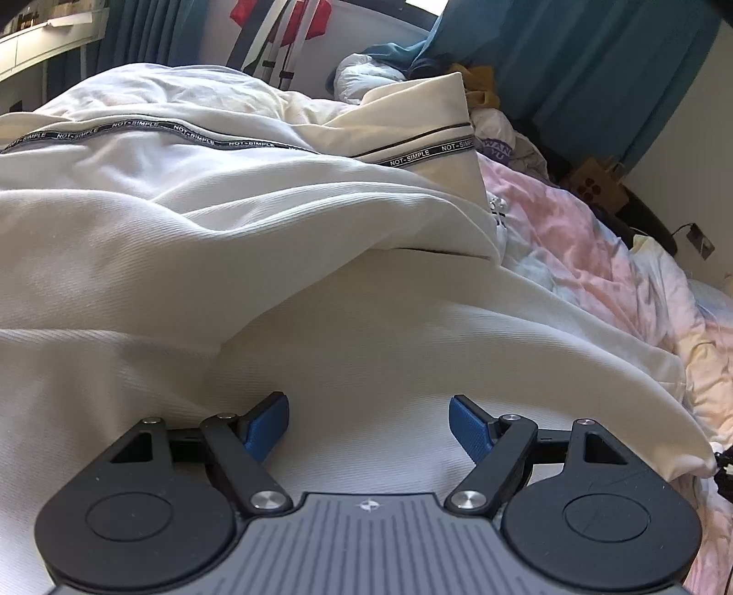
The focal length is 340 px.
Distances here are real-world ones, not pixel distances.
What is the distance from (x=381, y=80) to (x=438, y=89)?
2.685 feet

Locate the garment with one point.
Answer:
[284, 256]

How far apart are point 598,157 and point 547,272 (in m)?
1.61

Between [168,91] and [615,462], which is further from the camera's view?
[168,91]

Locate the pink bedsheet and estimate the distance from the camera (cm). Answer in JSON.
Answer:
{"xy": [586, 238], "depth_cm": 49.6}

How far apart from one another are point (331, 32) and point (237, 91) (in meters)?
1.16

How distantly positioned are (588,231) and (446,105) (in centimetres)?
39.6

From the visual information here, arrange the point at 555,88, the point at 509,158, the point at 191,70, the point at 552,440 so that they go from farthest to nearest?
1. the point at 555,88
2. the point at 509,158
3. the point at 191,70
4. the point at 552,440

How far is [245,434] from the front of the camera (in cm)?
9.4

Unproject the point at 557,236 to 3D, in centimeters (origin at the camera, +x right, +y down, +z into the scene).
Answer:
(28.9, -13.2, 47.0)

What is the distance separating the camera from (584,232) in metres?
0.50

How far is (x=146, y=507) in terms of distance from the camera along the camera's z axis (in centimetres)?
4.9

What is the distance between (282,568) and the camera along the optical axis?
0.04m

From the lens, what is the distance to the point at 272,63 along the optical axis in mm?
964

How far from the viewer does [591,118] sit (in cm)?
128.9

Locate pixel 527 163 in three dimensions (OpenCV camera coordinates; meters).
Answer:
(0.539, -0.547, 1.013)

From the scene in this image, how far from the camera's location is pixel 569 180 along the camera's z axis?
139.4 cm

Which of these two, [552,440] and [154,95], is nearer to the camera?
[552,440]

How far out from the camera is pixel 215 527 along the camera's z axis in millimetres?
49
